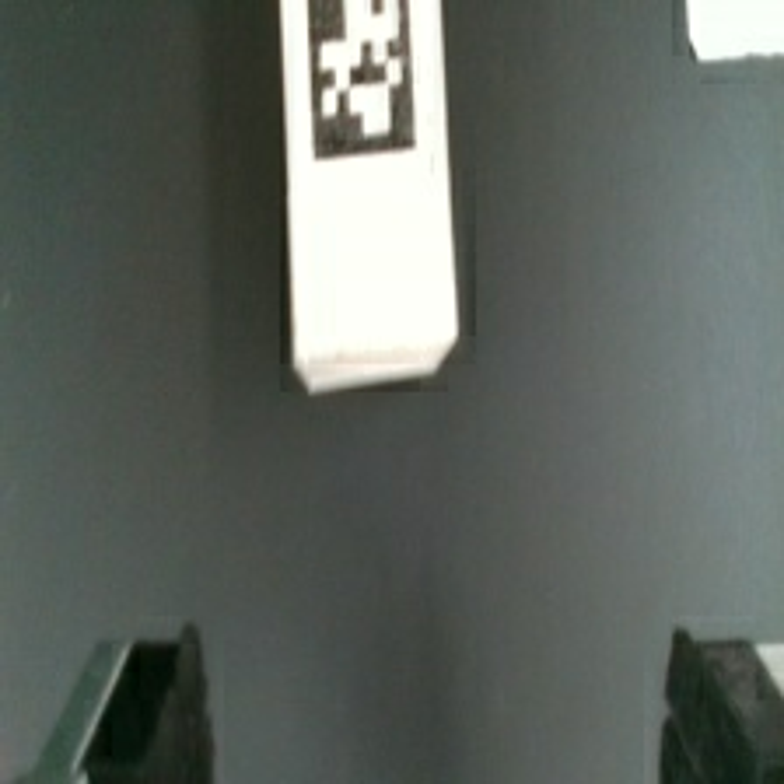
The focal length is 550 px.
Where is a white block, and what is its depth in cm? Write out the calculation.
Position in the image: (372, 264)
Edges: (287, 196), (448, 191)
Span in the image = sqrt((448 - 287)^2 + (196 - 191)^2) = 161 px
True span ≈ 3.0 cm
Distance from the camera = focal length * true span / span in the image = 550 * 3.0 / 161 = 10.2 cm
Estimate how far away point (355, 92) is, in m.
0.104
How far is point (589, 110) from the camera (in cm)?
13.8
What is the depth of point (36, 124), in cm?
13.1
